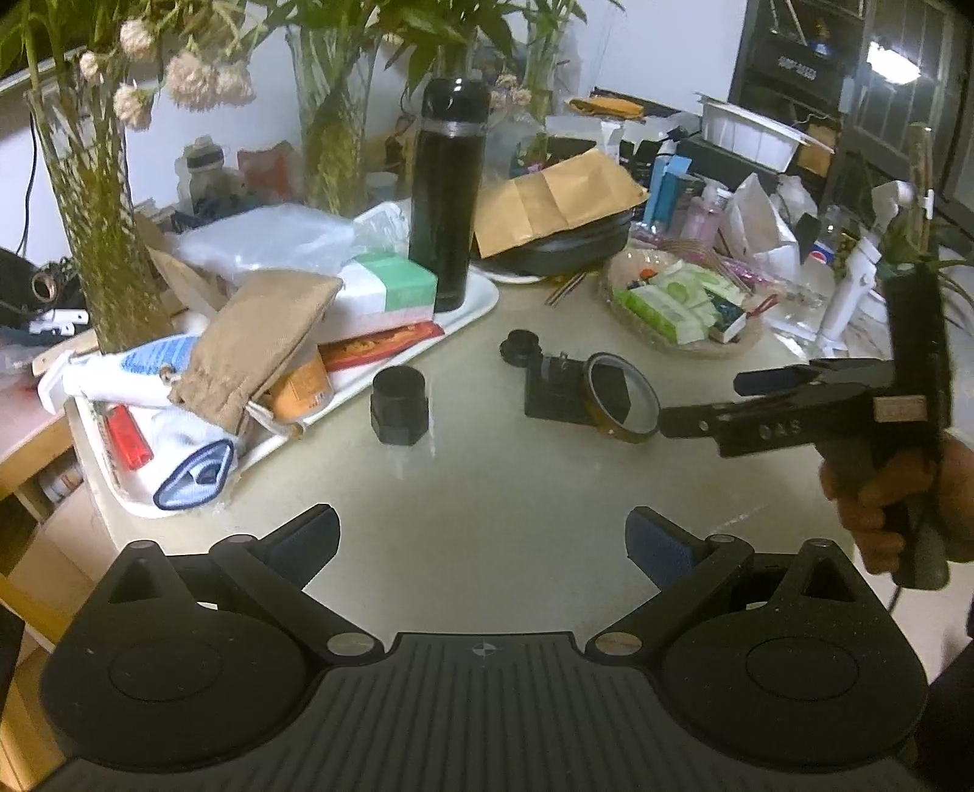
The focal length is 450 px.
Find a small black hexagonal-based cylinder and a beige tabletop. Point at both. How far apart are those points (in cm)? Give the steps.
Small black hexagonal-based cylinder: pixel (399, 408), depth: about 31.7 cm
Beige tabletop: pixel (487, 487), depth: about 32.2 cm
Offset in the image plane: about 8.4 cm
Depth offset = 32.2 - 31.7 = 0.5 cm
Straight-line distance = sqrt(offset in the image plane^2 + depth offset^2) = sqrt(8.4^2 + 0.5^2) = 8.4 cm
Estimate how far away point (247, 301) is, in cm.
29.4
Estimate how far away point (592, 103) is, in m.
0.77
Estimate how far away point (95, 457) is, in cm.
27.6
